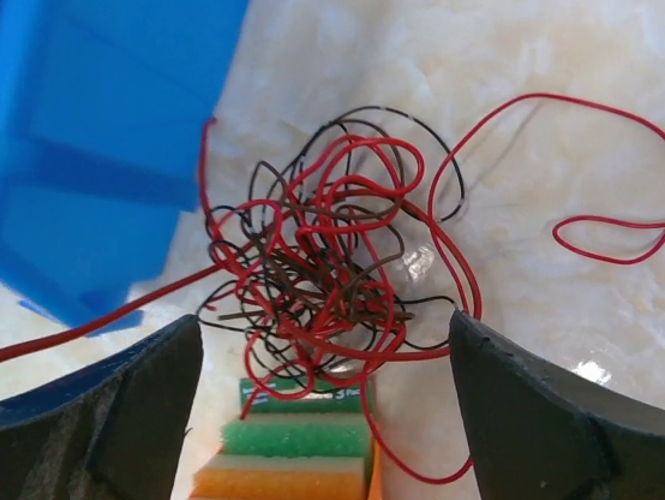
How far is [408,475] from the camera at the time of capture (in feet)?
0.691

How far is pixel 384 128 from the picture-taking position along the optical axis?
217 millimetres

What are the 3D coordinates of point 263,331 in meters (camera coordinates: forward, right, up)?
(0.217, -0.032, -0.037)

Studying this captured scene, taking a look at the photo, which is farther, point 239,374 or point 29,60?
point 239,374

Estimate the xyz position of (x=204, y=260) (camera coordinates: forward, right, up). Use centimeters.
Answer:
(24.2, -6.5, -0.5)

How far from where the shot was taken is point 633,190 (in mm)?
188

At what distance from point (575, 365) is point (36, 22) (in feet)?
0.735

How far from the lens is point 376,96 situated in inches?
8.58

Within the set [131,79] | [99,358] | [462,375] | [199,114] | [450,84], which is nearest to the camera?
[462,375]

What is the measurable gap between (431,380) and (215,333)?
0.109 meters

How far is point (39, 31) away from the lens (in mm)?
135

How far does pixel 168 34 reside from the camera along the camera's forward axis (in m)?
0.191

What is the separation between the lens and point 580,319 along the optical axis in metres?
0.192

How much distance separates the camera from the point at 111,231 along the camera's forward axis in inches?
7.70

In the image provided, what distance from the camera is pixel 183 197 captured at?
22.9cm

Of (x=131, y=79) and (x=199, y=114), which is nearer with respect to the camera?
(x=131, y=79)

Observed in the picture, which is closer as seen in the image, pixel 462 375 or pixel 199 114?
pixel 462 375

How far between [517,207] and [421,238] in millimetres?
43

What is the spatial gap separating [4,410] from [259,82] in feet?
0.634

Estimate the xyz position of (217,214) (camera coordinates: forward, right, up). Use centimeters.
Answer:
(24.0, -5.8, 1.8)

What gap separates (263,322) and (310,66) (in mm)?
124

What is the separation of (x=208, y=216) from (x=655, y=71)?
0.207 metres

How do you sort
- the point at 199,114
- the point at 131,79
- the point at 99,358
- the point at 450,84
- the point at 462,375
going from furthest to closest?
the point at 99,358 → the point at 199,114 → the point at 450,84 → the point at 131,79 → the point at 462,375
